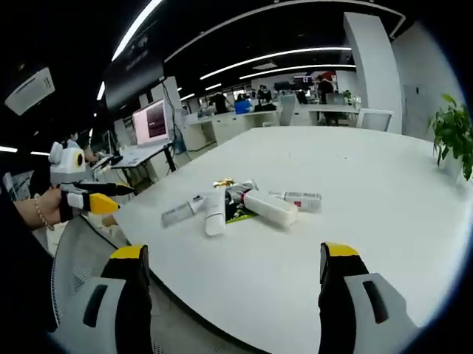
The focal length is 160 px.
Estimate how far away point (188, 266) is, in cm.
24.9
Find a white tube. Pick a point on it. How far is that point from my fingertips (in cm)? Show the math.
Where the fingertips would meet: pixel (247, 241), depth: about 12.8 cm
White tube: pixel (216, 198), depth: about 39.7 cm
Ahead = object depth - fingertip depth = 39.7 - 12.8 = 26.9 cm
Right of the fingertips: about -5.7 cm
Down from the fingertips: about -0.1 cm
Distance = sqrt(ahead^2 + right^2 + down^2) = sqrt(26.9^2 + (-5.7)^2 + (-0.1)^2) = 27.5 cm
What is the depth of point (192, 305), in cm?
17.4
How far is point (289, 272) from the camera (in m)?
0.201
